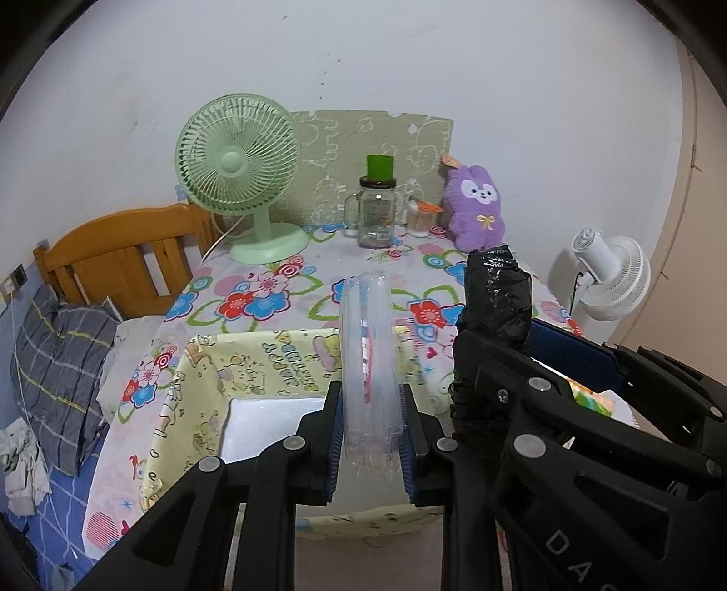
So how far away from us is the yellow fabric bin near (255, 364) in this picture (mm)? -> around 232mm
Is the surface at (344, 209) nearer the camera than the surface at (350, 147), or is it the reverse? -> the surface at (350, 147)
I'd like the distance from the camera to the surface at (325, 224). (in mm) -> around 648mm
